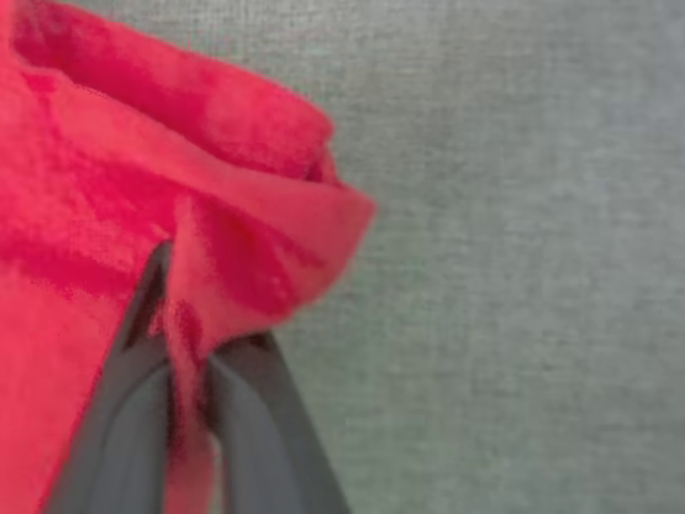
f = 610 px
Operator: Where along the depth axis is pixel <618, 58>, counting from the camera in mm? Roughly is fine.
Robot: 151 mm
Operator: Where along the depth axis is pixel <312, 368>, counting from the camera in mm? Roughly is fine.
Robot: 142 mm
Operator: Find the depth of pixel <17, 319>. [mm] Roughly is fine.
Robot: 132 mm
